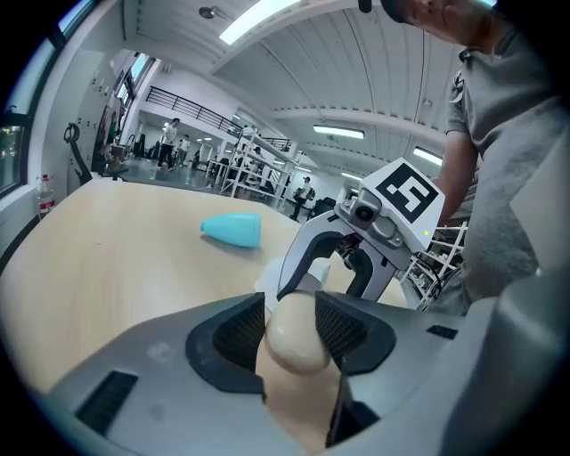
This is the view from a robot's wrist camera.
<question>the depth at pixel 321,128? Answer in a sentence.</question>
<answer>Pixel 321,128 is at a depth of 8 feet.</answer>
<question>the depth at pixel 394,126? Answer in a sentence.</question>
<answer>Pixel 394,126 is at a depth of 5 feet.</answer>
<question>the depth at pixel 356,132? Answer in a sentence.</question>
<answer>Pixel 356,132 is at a depth of 7 feet.</answer>
<question>the depth at pixel 333,147? Answer in a sentence.</question>
<answer>Pixel 333,147 is at a depth of 13 feet.</answer>
<question>the depth at pixel 389,297? Answer in a sentence.</question>
<answer>Pixel 389,297 is at a depth of 1 foot.</answer>
<question>From the camera's viewpoint, is pixel 168,248 closer in than pixel 378,178?</question>
<answer>Nope</answer>
